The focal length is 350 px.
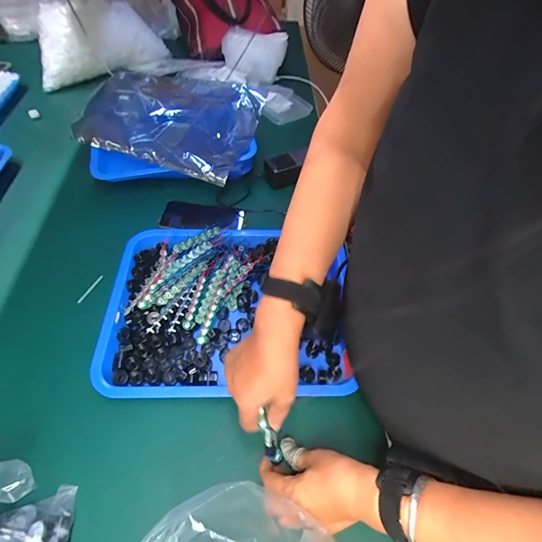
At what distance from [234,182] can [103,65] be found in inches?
20.23

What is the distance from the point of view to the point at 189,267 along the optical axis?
1.840ft

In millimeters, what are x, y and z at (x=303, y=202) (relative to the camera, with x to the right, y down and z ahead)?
(33, -70, 358)

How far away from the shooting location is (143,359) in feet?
1.663

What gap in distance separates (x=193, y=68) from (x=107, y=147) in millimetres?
403

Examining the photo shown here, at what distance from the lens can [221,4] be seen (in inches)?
41.68

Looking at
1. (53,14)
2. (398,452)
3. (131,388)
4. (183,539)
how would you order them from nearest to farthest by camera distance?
(183,539), (398,452), (131,388), (53,14)

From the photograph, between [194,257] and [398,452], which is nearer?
[398,452]

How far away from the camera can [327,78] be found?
1.050 metres

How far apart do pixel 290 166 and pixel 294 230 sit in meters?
0.412

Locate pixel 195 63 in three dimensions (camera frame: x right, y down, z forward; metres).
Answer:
(-0.205, -0.563, 0.940)

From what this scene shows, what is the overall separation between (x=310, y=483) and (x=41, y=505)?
12.29 inches

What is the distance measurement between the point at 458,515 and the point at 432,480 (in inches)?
1.80

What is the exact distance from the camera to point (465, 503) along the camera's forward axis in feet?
0.911

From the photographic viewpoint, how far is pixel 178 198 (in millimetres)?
719

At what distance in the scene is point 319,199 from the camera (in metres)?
0.346

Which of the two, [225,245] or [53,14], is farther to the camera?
[53,14]

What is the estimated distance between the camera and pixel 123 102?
2.404ft

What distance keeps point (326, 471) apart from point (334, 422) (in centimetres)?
12.9

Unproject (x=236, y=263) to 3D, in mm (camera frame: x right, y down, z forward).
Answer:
(-60, -13, 599)

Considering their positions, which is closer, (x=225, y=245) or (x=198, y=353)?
(x=198, y=353)

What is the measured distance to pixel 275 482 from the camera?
0.393 metres

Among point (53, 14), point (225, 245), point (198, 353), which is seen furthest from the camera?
point (53, 14)
